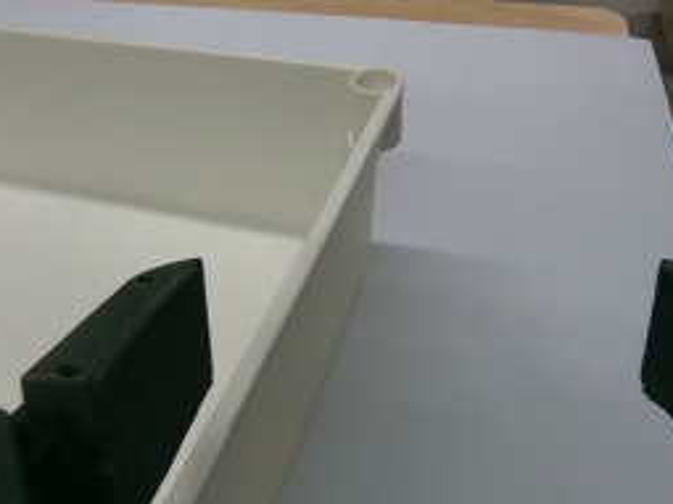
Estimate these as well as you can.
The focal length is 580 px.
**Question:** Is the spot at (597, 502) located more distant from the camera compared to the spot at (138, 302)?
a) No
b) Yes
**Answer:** b)

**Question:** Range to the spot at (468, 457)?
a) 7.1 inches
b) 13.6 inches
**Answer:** a)

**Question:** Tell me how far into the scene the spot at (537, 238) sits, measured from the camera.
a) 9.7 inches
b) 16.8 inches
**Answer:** a)

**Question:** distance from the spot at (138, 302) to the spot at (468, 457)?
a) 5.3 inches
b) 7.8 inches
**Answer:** a)

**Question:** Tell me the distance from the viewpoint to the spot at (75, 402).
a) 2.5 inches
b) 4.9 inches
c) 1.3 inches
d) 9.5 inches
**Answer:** a)

